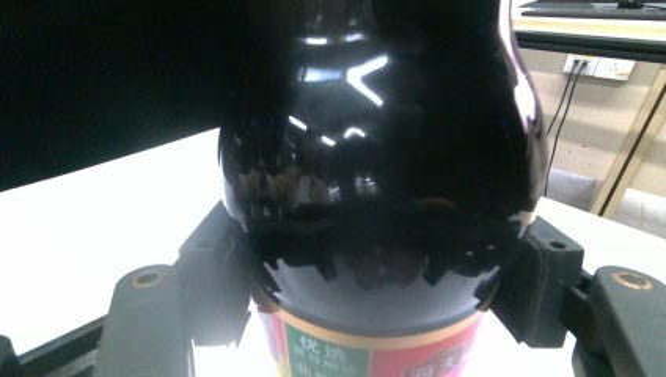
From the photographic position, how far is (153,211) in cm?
32.5

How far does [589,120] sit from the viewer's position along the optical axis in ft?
3.744

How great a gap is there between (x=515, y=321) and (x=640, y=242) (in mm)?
337

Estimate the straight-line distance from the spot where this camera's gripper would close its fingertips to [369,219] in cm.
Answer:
5.9

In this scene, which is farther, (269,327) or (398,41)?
(269,327)

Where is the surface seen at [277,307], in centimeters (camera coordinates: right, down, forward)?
(-1.1, 2.4, 7.1)

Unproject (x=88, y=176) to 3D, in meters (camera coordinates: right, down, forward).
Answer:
(-0.277, -0.014, 0.386)

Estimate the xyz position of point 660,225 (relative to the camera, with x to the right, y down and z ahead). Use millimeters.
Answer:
(1327, 146, 1368)

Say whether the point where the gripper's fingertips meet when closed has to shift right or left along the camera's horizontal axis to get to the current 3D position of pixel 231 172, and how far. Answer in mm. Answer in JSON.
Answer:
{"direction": "left", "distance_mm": 27}

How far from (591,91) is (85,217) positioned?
4.530 ft

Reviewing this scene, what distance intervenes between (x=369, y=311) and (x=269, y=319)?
2.7 cm

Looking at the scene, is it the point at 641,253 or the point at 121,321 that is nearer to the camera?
the point at 121,321

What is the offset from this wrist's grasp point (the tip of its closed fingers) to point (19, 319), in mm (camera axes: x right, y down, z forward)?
(-213, 77, 109)

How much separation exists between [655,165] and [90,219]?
4.844 ft

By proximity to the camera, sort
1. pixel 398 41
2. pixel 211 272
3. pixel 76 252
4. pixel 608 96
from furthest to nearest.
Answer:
pixel 608 96 > pixel 76 252 > pixel 211 272 > pixel 398 41

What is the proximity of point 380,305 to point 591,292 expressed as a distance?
0.041m

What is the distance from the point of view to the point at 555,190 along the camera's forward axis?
4.319 feet

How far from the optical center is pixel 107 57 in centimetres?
43.1

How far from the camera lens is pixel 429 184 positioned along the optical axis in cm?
5.2

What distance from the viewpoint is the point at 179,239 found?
288 millimetres

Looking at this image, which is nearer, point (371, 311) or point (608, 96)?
point (371, 311)

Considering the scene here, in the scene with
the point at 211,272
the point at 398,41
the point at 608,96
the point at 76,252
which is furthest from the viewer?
the point at 608,96

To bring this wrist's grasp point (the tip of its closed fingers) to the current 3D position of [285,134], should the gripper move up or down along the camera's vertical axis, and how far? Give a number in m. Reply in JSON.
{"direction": "up", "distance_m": 0.017}

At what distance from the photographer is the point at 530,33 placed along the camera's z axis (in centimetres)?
91.3

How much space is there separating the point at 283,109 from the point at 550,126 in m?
1.423

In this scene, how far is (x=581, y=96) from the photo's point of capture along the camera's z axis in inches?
44.32

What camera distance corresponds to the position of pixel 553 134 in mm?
1228
